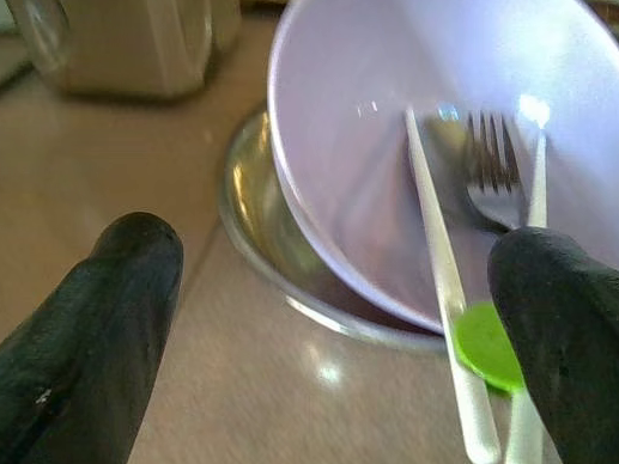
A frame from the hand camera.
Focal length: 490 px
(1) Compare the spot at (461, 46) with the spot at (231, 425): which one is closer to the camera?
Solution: The spot at (231, 425)
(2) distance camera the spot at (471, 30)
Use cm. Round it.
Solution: About 20cm
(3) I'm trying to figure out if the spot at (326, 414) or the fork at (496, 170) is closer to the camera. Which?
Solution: The spot at (326, 414)
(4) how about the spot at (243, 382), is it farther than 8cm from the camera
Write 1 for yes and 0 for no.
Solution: 1
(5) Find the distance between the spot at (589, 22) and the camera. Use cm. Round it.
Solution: About 18cm
